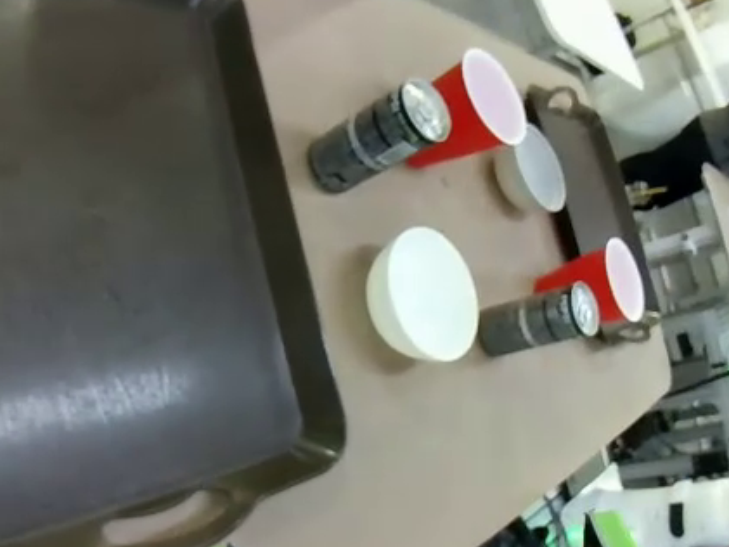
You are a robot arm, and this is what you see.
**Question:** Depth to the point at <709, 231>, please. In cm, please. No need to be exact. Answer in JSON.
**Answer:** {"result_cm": 243}

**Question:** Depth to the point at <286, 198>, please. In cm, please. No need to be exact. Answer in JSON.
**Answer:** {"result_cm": 45}

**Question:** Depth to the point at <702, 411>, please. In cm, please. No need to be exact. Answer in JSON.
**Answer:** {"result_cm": 254}

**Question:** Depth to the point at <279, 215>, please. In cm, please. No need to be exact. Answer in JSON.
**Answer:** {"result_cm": 45}

